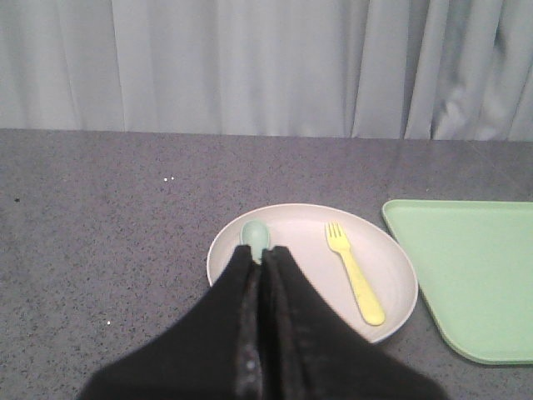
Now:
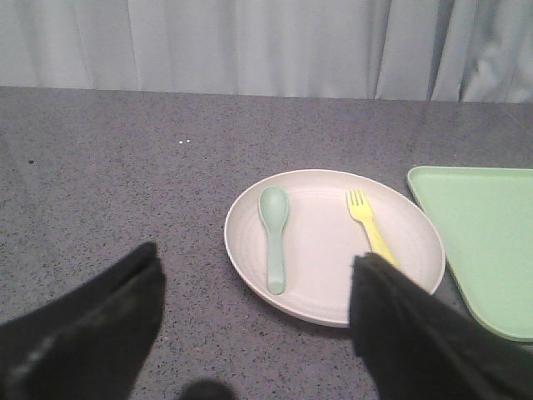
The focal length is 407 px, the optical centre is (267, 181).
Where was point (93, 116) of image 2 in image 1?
[80, 155]
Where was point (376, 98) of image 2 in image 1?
[353, 137]
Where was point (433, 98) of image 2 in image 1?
[406, 137]
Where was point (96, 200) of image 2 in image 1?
[80, 236]
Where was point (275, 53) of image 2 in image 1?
[256, 95]
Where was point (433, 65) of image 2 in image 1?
[404, 106]
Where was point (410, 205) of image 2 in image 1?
[386, 237]
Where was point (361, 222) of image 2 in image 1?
[338, 253]
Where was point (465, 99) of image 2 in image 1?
[435, 137]
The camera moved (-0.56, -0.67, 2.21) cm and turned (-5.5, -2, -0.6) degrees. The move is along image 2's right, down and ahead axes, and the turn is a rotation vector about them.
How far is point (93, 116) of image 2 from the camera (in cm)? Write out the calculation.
Same point in image 1: (80, 155)
Lens distortion: small
Without the rotation = (80, 155) rotated by (5.5, 2, 0.6) degrees = (95, 114)
Shift in x = 95 - 93 = 2 px, too small to triangulate
Depth ~ 68.1 cm
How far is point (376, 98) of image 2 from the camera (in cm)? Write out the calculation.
Same point in image 1: (353, 137)
Lens distortion: small
Without the rotation = (353, 137) rotated by (5.5, 2, 0.6) degrees = (370, 97)
Shift in x = 370 - 376 = -6 px, too small to triangulate
Depth ~ 77.7 cm
